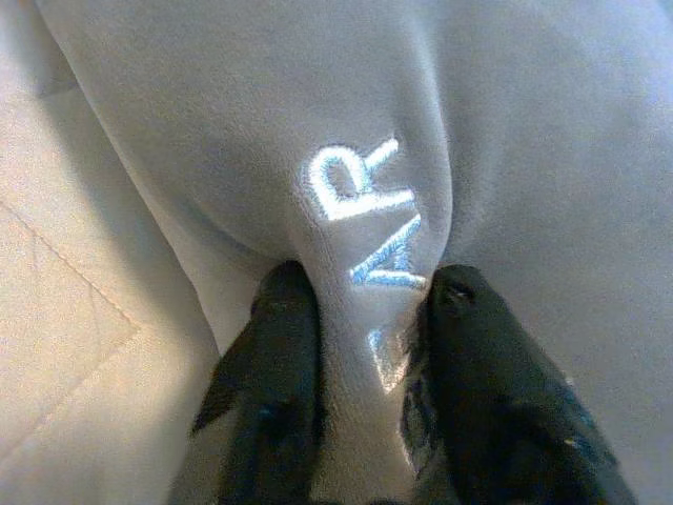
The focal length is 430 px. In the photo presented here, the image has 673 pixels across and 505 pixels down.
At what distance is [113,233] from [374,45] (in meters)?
0.103

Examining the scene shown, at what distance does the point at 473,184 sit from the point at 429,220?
15mm

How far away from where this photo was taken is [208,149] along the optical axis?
3.14 inches

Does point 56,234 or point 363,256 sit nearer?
point 363,256

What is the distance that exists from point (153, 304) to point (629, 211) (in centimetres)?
12.8

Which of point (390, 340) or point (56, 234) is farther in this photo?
point (56, 234)

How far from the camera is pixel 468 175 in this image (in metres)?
0.090

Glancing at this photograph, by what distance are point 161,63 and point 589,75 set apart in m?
0.089

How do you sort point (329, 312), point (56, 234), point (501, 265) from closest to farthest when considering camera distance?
point (329, 312) → point (501, 265) → point (56, 234)

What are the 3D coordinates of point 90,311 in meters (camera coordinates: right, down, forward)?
(-0.069, 0.016, 0.121)

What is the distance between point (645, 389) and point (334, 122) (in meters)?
0.092

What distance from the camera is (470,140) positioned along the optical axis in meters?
0.089

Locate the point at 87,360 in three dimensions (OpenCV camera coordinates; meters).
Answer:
(-0.066, 0.028, 0.114)

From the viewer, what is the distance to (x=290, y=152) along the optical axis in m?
0.076

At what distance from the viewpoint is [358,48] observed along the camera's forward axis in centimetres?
8.1

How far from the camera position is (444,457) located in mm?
73

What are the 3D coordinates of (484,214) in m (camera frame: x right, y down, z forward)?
(0.032, -0.009, 0.092)

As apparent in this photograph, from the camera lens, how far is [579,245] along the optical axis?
0.097 m

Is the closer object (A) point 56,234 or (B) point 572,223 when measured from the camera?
(B) point 572,223

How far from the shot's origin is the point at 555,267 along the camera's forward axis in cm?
9.8

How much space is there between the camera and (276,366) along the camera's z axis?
6.1cm

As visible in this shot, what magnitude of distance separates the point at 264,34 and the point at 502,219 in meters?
0.061

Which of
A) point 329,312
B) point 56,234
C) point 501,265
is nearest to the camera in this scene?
point 329,312
